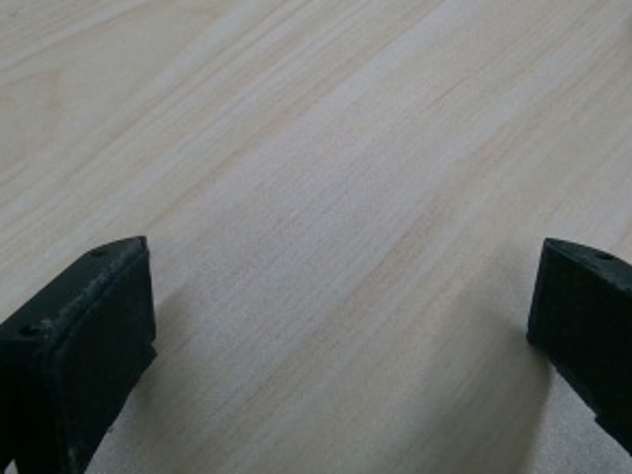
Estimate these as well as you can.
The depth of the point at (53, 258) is 10.8 cm.
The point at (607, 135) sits 13.1 cm from the camera.
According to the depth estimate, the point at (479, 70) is 14.2 cm from the camera.
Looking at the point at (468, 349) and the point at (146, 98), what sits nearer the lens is the point at (468, 349).
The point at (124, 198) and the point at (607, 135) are 13.1 cm apart.
